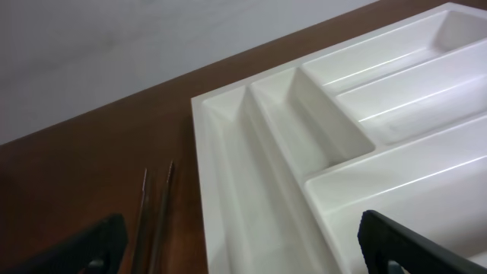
In the photo, the thin metal utensil at (163,208) is found to the left of the gripper.
The axial distance from the jaws to the thin metal utensil at (163,208) is 17 centimetres.
